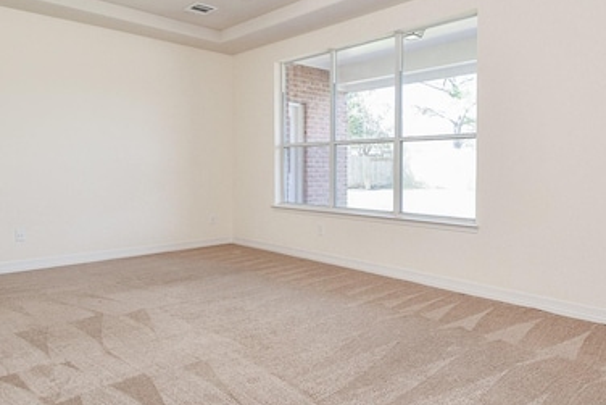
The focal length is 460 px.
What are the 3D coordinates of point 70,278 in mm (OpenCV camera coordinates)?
(-2213, 705, 4630)

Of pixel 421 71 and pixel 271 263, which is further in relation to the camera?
pixel 271 263

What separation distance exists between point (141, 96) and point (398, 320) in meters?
4.15

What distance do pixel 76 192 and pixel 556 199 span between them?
15.9 feet

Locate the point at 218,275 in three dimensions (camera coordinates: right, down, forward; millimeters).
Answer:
(-827, 707, 4712)

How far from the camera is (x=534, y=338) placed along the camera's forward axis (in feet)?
9.49

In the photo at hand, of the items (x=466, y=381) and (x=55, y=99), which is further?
(x=55, y=99)

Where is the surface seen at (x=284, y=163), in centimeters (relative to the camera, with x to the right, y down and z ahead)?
(-22, -52, 592)

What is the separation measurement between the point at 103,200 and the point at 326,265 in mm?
2688

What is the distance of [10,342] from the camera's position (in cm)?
301

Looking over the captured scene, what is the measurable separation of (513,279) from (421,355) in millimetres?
1368

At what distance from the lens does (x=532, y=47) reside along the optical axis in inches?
131

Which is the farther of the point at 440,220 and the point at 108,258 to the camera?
the point at 108,258

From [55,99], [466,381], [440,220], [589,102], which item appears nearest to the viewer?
[466,381]

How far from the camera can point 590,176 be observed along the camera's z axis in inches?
122

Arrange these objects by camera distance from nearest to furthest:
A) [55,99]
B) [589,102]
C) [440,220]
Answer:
[589,102] < [440,220] < [55,99]

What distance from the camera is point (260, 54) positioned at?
5.98 m

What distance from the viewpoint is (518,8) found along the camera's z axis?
11.1 feet

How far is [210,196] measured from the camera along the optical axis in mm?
6404

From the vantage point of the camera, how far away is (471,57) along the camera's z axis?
3856 millimetres

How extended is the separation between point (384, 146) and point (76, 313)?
10.2ft

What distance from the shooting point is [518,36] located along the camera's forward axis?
11.2 ft

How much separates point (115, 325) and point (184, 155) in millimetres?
3184
